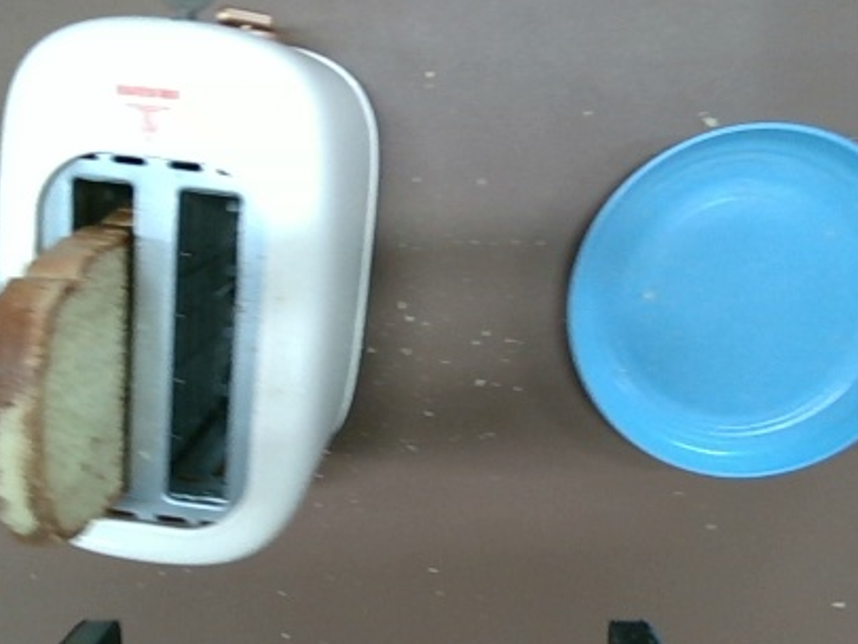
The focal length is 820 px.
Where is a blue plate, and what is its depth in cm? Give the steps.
Location: (757, 292)
Edges: (755, 125), (755, 476)
Size in pixels = 476 − 125 = 351 px
Real size ≈ 19.7 cm
Depth = focal length × real size / size in pixels = 820 × 19.7 / 351 = 46.0 cm
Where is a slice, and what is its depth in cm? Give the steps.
Location: (58, 341)
Edges: (51, 537), (58, 244)
Size in pixels = √((58 − 51)² + (537 − 244)²) = 293 px
Real size ≈ 10.0 cm
Depth = focal length × real size / size in pixels = 820 × 10.0 / 293 = 28.0 cm
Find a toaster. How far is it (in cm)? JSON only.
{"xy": [235, 140], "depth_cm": 30.2}
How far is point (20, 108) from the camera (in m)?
0.303
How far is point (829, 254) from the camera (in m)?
0.450
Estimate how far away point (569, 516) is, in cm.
50.5
